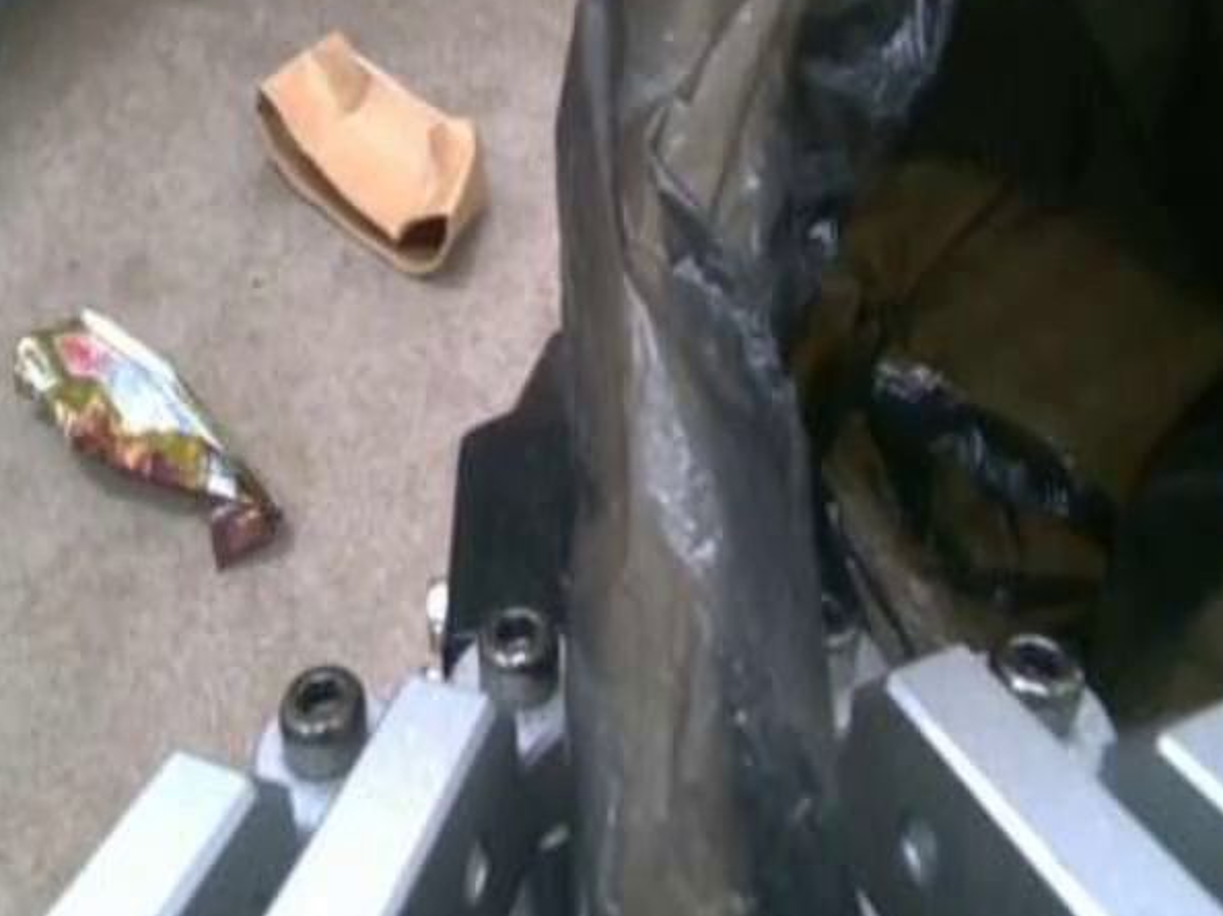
**Question:** depth from camera for the brown paper bag at (392, 165)
Report lengths in cm.
**Answer:** 72.9 centimeters, roughly.

**Question:** Roughly how long would you say the brown paper bag at (392, 165) is in cm?
**Answer:** Around 18.3 centimeters long.

**Question:** Find the distance between the colourful wrapper at (110, 392) and the camera. Report lengths in cm.
**Answer:** Its depth is about 60.3 centimeters.

